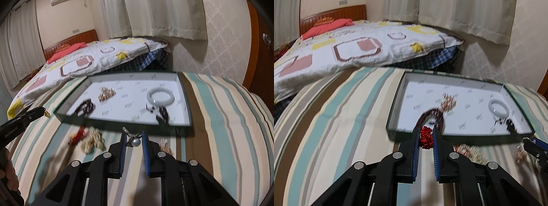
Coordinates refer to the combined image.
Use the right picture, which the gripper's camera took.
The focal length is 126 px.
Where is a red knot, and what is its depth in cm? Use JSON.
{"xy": [427, 137], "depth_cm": 11.3}
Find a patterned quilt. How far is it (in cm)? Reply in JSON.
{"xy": [355, 48], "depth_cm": 51.5}
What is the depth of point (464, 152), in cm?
19.5
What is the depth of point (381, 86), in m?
0.335
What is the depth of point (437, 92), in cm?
34.1
